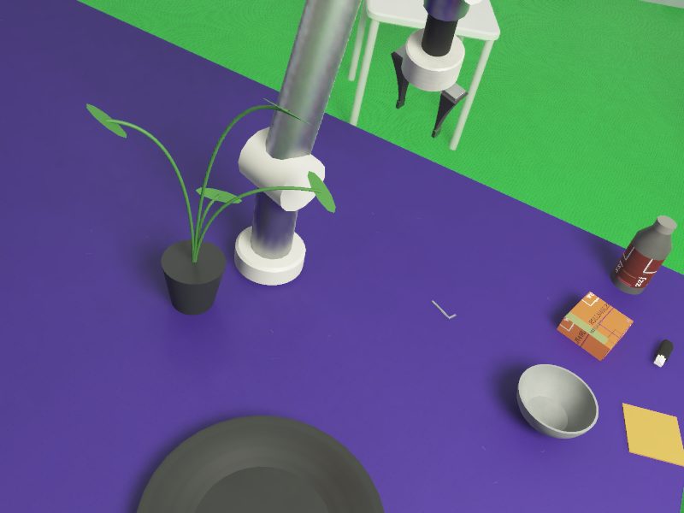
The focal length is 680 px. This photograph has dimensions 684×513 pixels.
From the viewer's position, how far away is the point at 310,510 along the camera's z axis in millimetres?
748

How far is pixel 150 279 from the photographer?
95.1 cm

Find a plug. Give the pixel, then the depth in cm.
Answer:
(663, 352), 100.7 cm

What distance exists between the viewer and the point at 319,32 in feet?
2.50

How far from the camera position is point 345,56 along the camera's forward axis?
285.7cm

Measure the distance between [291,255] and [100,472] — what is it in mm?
390

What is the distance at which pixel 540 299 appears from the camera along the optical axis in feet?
3.48

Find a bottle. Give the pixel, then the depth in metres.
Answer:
[644, 256], 1.056 metres

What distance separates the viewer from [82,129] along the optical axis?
3.819ft

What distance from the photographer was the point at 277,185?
85.3 centimetres

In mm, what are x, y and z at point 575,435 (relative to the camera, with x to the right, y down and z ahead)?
(290, 222, 841)

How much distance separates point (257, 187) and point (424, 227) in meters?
0.34

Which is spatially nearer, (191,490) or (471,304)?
(191,490)

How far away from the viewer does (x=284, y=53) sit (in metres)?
2.79

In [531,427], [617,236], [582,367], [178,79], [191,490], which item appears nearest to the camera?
[191,490]

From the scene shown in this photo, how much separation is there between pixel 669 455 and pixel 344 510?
0.45 meters

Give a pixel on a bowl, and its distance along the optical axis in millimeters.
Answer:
(557, 402), 915 millimeters

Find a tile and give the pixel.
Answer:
(653, 434)

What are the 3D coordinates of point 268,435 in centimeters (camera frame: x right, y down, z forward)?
(-8.5, 20.9, 79.2)

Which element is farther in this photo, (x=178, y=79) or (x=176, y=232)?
(x=178, y=79)

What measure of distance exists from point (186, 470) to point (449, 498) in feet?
0.99
